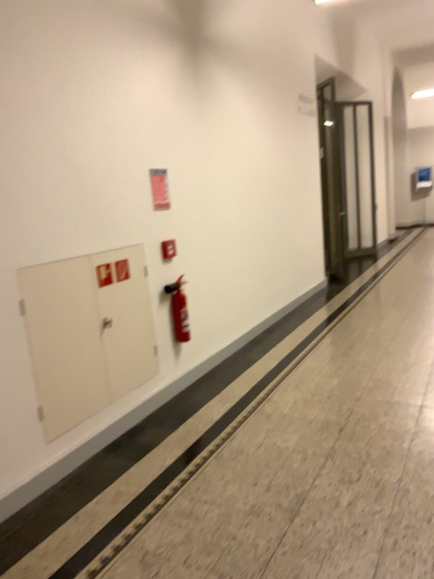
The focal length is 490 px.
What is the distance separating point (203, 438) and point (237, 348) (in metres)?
1.75

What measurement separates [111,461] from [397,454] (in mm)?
1624

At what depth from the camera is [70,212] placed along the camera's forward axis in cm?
288

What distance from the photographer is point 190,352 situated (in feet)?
13.4

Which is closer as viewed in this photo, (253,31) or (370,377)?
(370,377)

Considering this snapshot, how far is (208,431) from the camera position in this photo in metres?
3.07

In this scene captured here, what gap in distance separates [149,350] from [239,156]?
226 cm

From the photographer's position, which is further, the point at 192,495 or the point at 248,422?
the point at 248,422

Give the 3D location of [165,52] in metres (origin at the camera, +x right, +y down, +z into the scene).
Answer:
(-0.39, -1.76, 3.70)

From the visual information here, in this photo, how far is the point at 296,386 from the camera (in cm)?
365

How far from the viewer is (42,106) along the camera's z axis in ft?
8.79

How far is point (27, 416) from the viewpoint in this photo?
2.59 m

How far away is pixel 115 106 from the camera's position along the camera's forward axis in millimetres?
3203

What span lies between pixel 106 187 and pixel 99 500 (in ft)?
6.08

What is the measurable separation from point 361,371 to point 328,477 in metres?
1.51

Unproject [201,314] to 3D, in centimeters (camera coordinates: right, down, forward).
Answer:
(-13, 27, 426)

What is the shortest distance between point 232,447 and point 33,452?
1108mm

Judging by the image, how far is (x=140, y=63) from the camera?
135 inches

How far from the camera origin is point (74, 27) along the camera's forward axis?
9.40ft

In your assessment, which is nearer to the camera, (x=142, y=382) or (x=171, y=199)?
(x=142, y=382)

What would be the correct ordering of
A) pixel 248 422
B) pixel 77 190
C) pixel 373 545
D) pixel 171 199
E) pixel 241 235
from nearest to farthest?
pixel 373 545 < pixel 77 190 < pixel 248 422 < pixel 171 199 < pixel 241 235

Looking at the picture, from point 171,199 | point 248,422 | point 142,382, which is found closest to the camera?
point 248,422

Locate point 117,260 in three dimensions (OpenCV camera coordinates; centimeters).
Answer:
(-66, -15, 325)
